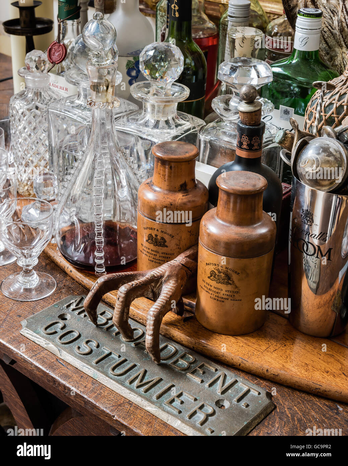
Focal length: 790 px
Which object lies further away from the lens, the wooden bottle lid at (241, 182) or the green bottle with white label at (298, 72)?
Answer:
the green bottle with white label
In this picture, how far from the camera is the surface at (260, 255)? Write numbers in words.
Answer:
eight hundred seventeen millimetres
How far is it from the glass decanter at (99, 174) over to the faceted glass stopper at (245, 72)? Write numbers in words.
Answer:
two hundred ten millimetres
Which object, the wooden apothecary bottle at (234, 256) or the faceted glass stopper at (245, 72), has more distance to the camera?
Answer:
the faceted glass stopper
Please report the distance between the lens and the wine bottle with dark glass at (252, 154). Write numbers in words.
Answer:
eight hundred fifty-six millimetres
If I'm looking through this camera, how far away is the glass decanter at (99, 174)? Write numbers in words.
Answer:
nine hundred forty-seven millimetres
